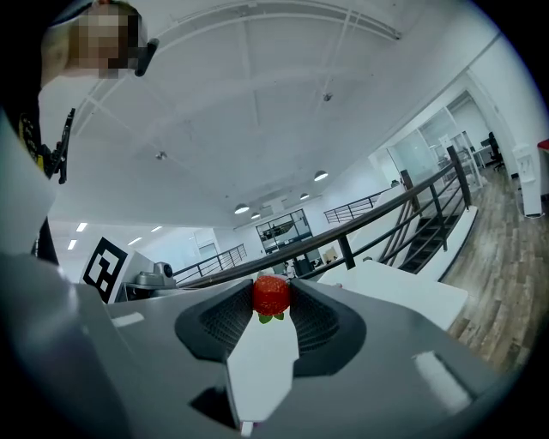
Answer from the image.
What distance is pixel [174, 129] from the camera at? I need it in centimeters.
184 centimetres.

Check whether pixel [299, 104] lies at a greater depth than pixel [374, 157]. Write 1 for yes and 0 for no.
0

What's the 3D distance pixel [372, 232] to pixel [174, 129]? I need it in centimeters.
456 centimetres.

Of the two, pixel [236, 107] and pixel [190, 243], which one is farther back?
Pixel [190, 243].

